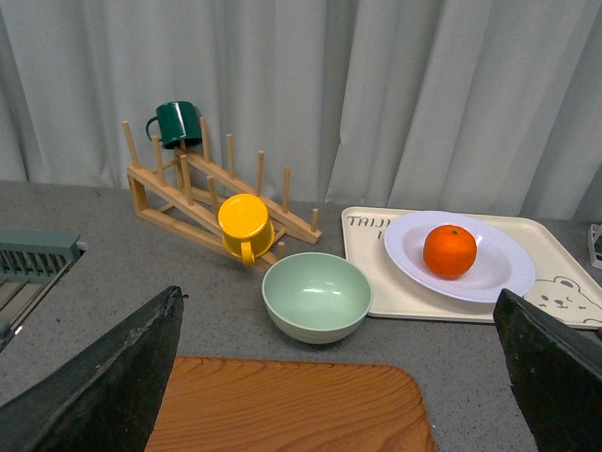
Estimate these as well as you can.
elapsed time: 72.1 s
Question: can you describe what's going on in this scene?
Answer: a grey tabletop holds a wooden rack with a dark green mug and a yellow mug on it, a pale green bowl, and a brown wooden board in front. on the right, a round orange fruit sits on a pale plate that's resting on a cream-coloured tray or board. grey curtains hang behind, and dark gripper fingers poke in from both sides.

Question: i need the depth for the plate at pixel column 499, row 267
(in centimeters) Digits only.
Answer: 60.1

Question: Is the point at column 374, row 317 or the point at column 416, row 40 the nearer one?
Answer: point at column 374, row 317

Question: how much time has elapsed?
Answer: 72.1 seconds have elapsed.

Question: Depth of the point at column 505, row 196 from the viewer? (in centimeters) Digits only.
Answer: 73.7

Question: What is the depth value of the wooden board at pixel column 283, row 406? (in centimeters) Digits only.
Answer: 37.6

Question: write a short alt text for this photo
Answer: a gripper's view of a grey table with mugs on a wooden rack, a bowl, a plate of fruit and a wooden board.

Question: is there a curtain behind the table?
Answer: yes, a grey one

